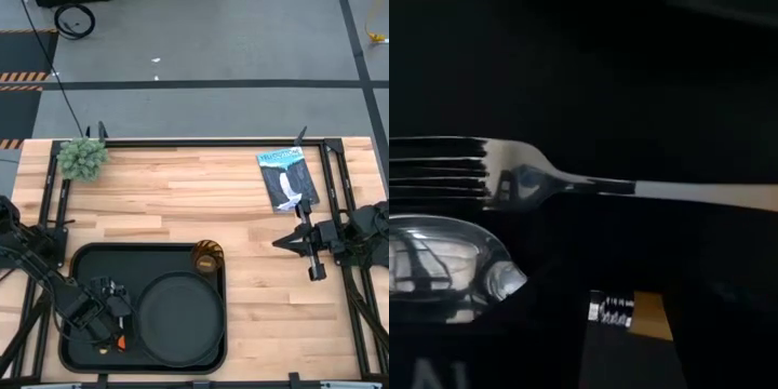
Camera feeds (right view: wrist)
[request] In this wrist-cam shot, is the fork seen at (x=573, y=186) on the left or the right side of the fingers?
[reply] Left
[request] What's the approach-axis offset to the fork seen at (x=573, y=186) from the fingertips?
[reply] 0.5 centimeters
